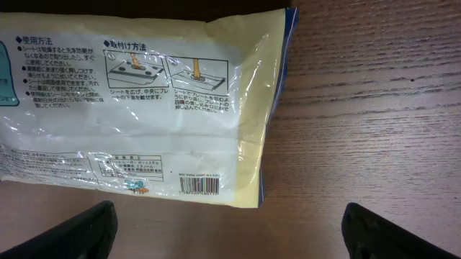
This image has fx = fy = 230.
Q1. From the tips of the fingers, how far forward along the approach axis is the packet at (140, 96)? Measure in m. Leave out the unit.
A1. 0.044

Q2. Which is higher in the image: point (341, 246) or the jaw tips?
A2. the jaw tips

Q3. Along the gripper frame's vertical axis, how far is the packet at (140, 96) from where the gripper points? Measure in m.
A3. up 0.036

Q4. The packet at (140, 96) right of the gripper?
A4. no

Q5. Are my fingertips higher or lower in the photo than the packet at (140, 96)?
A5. lower

